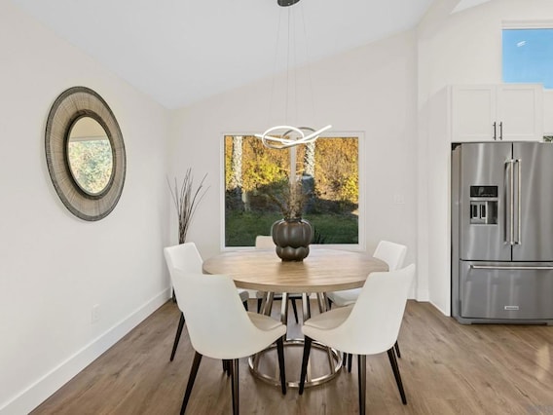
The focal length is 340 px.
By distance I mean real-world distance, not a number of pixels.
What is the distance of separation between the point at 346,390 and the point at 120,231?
2208mm

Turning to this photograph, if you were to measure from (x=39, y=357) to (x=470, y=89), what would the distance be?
418cm

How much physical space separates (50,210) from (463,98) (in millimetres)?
3716

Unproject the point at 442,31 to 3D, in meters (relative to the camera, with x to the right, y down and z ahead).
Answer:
(1.98, -2.09, 4.03)

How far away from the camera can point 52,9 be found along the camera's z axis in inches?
80.1

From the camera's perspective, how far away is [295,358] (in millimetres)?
2604

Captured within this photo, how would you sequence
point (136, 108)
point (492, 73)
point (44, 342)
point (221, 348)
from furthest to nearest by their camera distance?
1. point (492, 73)
2. point (136, 108)
3. point (44, 342)
4. point (221, 348)

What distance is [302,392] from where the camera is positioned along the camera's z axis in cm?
210

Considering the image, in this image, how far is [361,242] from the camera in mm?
4255

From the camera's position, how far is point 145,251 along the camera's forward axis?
3.53 metres

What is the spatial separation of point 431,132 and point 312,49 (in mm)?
1678

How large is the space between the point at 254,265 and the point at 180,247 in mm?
822

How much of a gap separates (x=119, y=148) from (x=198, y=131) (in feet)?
4.59

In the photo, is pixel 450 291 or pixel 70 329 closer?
pixel 70 329

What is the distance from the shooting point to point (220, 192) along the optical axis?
4288 mm

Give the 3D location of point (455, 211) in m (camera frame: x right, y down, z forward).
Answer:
(1.81, 0.04, 3.43)

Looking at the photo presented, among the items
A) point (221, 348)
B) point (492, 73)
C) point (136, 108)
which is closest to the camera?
point (221, 348)

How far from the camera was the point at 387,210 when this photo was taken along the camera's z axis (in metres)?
4.16

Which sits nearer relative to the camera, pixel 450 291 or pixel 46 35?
pixel 46 35

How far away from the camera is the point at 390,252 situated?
2755 millimetres

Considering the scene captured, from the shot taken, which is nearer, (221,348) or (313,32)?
(221,348)

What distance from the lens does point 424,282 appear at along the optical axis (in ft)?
13.3

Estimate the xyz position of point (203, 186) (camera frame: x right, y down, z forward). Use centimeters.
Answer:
(-89, -26, 426)
